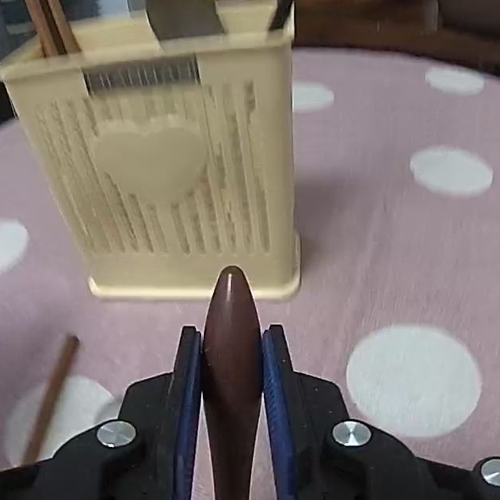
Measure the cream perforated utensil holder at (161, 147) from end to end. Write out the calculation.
Physical size ≈ 16.9 cm
Edges: (143, 14), (152, 298)
Apparent size = √((152 - 143)² + (298 - 14)²) = 284 px
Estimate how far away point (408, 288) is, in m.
0.27
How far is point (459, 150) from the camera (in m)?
0.39
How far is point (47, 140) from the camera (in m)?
0.23
